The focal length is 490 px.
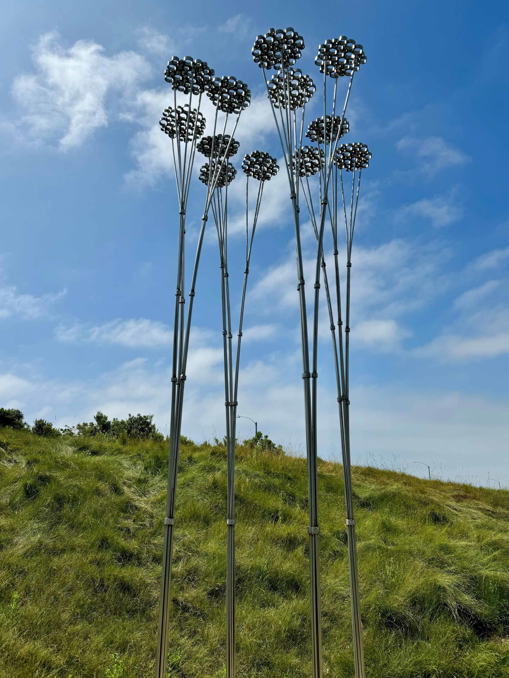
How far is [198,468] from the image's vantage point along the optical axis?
7008 mm

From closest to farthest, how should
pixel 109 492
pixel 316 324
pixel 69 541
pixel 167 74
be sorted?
pixel 316 324 < pixel 167 74 < pixel 69 541 < pixel 109 492

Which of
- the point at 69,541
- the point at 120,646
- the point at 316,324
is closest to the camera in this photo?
the point at 316,324

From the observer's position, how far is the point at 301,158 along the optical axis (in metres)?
3.41

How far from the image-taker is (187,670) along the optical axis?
371 centimetres

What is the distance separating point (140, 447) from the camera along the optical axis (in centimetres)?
775

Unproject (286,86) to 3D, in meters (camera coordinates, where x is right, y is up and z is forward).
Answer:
(0.19, 1.53, 2.96)

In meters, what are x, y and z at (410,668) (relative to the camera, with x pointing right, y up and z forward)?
(1.17, -2.47, 3.72)

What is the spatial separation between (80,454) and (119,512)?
1774 millimetres

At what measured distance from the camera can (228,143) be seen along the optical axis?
3.52 m

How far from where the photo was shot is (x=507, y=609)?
457cm

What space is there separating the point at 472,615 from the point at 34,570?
3973mm

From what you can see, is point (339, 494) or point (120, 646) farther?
point (339, 494)

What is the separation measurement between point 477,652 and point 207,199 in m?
4.07

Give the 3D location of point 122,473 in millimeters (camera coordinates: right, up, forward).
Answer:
(-1790, -1816, 6660)

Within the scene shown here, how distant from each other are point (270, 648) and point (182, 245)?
3.20 metres

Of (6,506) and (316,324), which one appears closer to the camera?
(316,324)

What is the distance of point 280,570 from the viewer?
4821mm

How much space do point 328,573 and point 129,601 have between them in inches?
76.5

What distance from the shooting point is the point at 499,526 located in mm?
6589

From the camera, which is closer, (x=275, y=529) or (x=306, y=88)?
(x=306, y=88)

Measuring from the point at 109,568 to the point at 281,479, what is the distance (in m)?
2.92

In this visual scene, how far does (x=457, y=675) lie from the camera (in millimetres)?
3704
